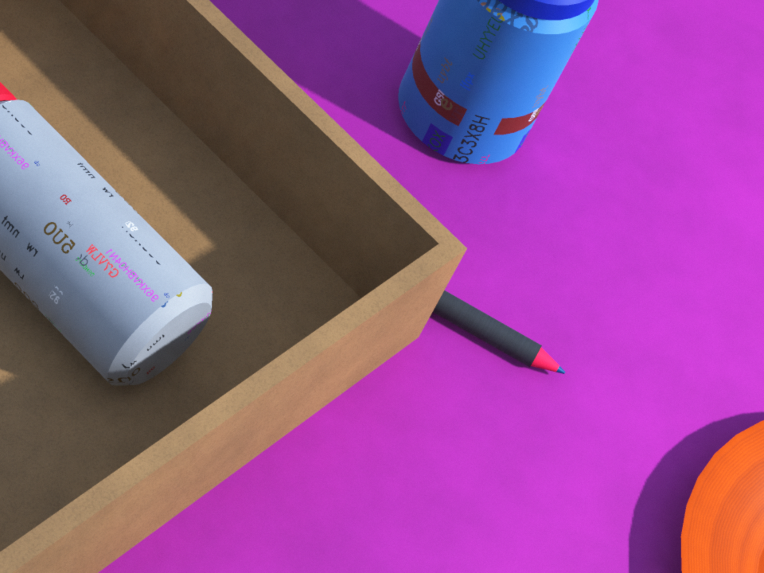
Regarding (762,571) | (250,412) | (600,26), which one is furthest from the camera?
(600,26)

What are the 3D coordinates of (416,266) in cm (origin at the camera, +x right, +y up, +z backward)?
(1.6, 0.9, -101.0)

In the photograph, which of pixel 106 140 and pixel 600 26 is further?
pixel 600 26

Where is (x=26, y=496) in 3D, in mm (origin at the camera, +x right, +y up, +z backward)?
(-155, -92, -965)

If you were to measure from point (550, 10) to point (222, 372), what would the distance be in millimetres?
235

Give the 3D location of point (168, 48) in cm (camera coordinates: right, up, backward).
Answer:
(-10.6, 11.8, -109.3)

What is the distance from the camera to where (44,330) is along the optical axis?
101.8 cm

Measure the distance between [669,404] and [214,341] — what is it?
23.4 cm

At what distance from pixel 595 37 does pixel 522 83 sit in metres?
0.155

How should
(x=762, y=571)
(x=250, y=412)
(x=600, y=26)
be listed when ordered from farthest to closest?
1. (x=600, y=26)
2. (x=762, y=571)
3. (x=250, y=412)

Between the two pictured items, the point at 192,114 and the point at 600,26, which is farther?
the point at 600,26

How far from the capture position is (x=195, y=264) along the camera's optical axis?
106.5cm

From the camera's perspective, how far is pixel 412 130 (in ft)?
3.780

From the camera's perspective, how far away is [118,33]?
111.6 centimetres

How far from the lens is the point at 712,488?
3.485 feet

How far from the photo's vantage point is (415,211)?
3.377ft

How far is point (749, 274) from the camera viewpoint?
3.848ft

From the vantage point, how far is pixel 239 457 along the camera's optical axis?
0.994 meters

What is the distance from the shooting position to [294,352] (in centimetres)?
96.2

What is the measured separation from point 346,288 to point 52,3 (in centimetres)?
21.7

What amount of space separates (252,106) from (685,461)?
0.900 feet

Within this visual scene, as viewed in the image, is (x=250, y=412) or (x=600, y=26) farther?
(x=600, y=26)

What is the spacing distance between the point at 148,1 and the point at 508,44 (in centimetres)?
17.8
